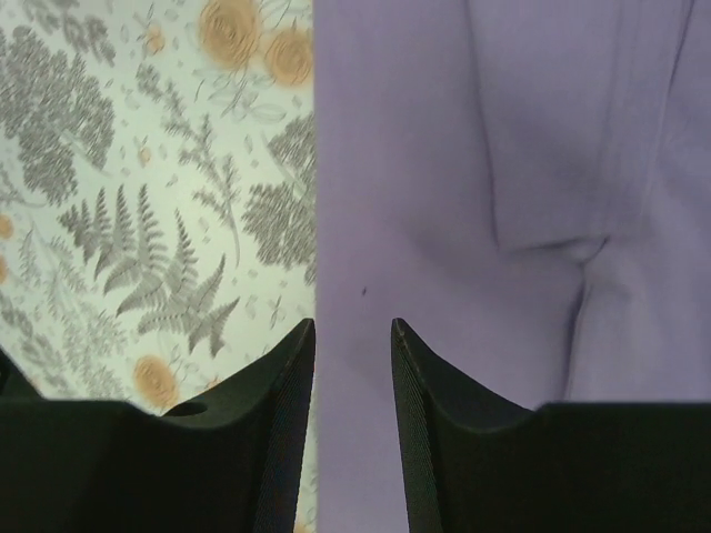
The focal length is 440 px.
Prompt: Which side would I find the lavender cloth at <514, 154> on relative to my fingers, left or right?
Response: Right.

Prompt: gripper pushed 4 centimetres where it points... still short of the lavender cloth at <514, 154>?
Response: Yep.

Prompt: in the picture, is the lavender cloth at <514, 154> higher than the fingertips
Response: Yep.

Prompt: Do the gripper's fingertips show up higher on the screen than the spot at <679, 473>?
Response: Yep.

